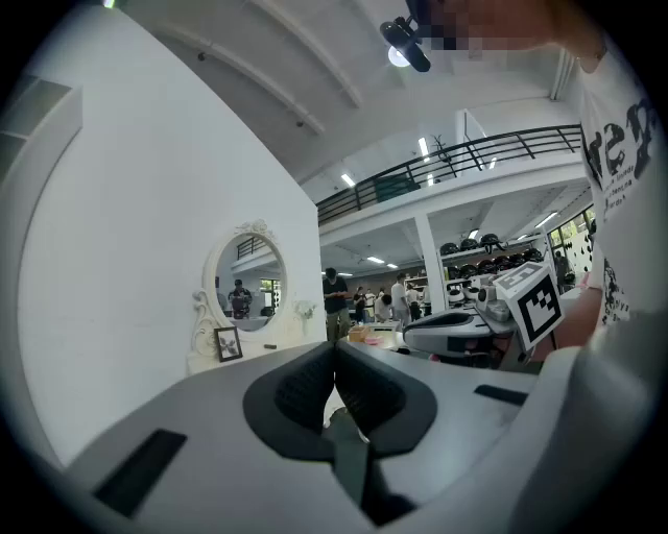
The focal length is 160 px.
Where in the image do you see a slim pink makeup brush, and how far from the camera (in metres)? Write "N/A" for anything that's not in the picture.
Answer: N/A
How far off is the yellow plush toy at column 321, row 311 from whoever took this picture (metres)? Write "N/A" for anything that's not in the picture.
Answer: N/A
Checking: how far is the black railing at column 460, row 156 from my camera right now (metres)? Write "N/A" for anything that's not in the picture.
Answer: 2.57
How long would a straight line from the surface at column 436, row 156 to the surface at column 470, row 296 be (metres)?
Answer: 3.14
